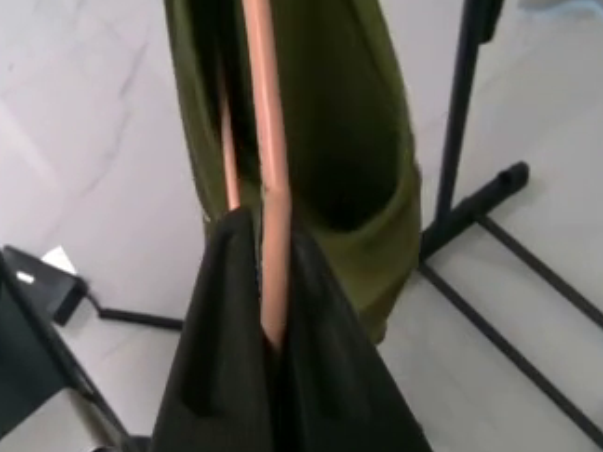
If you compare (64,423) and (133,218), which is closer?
(64,423)

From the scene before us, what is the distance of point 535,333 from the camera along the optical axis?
102.7 cm

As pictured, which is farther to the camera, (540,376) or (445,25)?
(445,25)

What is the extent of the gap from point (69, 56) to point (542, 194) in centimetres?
113.2

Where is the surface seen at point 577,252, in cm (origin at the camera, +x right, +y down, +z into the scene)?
(46.2, 4.5, 109.7)

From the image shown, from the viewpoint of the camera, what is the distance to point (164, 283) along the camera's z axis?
1125mm

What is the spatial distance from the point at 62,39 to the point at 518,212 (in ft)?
3.837

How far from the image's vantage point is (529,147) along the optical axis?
3.997 ft

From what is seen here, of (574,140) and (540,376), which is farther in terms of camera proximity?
(574,140)

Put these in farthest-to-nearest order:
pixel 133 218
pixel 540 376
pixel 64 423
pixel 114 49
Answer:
pixel 114 49, pixel 133 218, pixel 540 376, pixel 64 423

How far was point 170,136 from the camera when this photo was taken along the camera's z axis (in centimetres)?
130.8

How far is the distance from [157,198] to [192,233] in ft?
0.400

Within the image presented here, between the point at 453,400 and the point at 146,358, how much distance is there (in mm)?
524

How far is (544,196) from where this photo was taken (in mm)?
1159

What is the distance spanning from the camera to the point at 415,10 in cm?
143.2

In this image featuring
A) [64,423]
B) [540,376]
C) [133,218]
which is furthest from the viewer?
[133,218]

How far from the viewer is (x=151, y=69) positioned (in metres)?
1.414

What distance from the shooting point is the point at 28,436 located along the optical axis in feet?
1.201

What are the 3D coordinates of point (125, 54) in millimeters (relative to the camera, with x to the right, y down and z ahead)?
(-439, -427, 1448)

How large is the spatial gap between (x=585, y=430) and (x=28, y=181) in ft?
3.803

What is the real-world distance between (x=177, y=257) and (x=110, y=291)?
5.78 inches

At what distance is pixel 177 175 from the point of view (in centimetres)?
125.4

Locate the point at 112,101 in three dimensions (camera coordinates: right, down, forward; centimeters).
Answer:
(-45.0, -29.7, 137.6)
